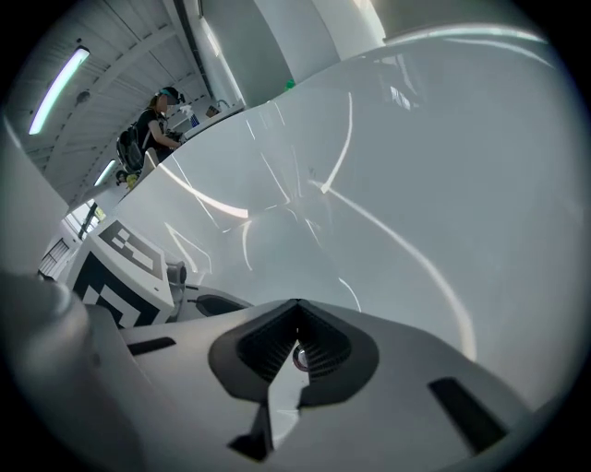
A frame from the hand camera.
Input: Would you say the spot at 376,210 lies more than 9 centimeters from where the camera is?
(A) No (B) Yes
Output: B
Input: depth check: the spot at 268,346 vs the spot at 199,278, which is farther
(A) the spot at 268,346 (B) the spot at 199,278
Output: B
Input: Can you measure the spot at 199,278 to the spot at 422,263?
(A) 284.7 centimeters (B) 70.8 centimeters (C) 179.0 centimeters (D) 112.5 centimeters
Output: B
